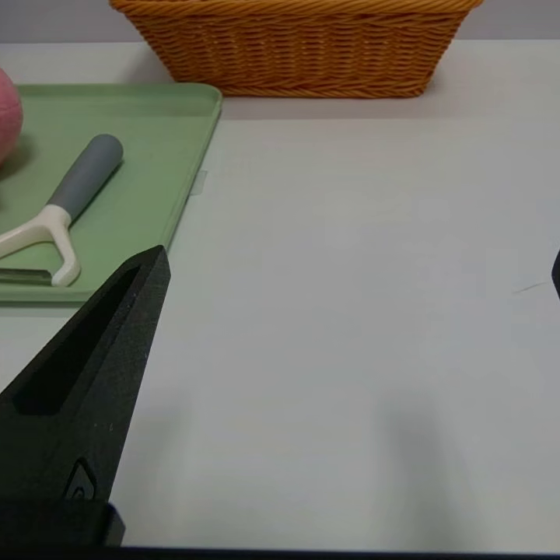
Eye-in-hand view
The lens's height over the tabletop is 0.19 m.
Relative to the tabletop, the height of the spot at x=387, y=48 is 0.05 m.
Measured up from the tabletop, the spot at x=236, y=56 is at 0.04 m.
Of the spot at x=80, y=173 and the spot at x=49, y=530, the spot at x=49, y=530 is higher.
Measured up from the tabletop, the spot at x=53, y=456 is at 0.12 m.
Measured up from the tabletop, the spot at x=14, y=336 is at 0.00 m.
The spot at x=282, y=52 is 0.04 m above the tabletop.
